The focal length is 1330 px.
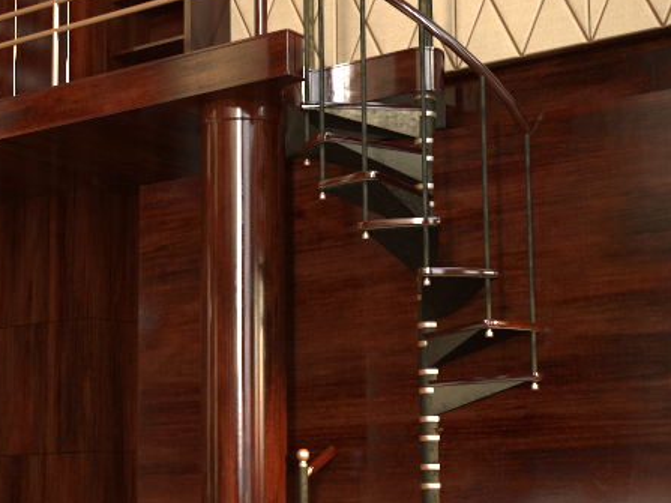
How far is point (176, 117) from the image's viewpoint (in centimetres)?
516

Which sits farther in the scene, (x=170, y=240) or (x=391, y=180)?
(x=170, y=240)

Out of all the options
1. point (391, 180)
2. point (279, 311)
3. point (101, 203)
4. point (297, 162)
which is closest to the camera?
point (391, 180)

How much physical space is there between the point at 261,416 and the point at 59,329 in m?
1.87

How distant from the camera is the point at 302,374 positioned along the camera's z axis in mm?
5028

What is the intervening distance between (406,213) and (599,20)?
117 centimetres

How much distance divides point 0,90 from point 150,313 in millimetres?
1589

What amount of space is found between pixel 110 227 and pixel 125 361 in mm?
629

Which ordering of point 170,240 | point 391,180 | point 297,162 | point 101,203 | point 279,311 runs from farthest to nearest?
point 101,203, point 170,240, point 297,162, point 279,311, point 391,180

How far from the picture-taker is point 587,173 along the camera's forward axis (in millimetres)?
4428

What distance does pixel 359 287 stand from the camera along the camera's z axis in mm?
4923

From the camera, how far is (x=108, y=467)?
20.2 feet

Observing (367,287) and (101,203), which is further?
(101,203)

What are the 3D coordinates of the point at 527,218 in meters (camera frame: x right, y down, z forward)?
(0.66, -0.11, 4.53)

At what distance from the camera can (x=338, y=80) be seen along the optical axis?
503 cm

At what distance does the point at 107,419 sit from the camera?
6.20 m

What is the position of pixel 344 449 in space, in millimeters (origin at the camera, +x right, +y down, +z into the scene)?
(33, 726, 4864)

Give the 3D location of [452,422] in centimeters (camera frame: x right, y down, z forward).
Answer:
(41, 60, 461)

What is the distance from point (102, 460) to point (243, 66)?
225 centimetres

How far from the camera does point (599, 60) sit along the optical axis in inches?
205

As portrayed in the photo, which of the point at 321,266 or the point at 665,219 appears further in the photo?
the point at 321,266

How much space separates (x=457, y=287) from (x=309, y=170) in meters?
0.95

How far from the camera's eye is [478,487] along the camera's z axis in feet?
14.8
